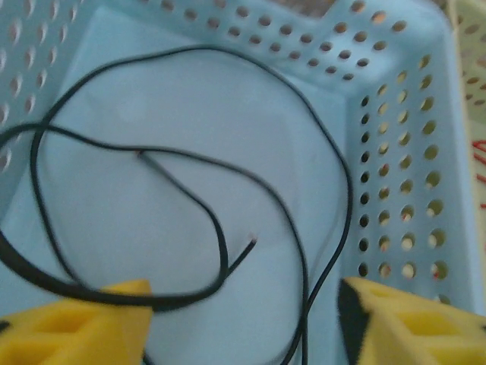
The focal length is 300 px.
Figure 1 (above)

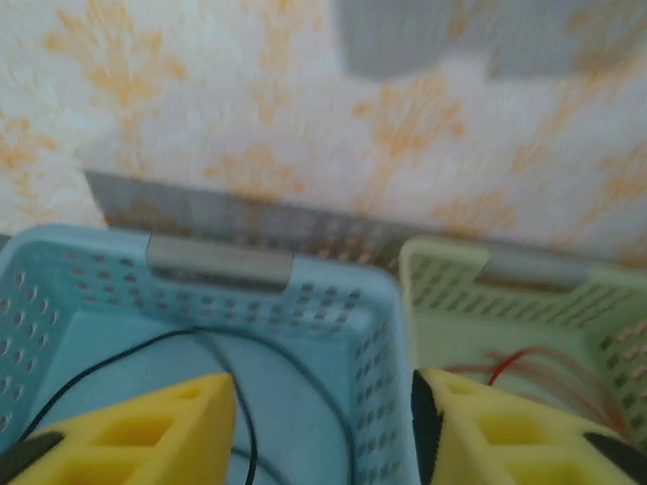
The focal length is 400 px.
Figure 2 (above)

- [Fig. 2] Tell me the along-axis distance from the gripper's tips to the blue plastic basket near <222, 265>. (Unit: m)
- Roughly 0.126 m.
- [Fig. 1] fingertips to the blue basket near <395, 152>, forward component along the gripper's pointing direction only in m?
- About 0.100 m, forward only.
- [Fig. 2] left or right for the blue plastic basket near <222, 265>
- Left for the blue plastic basket near <222, 265>.
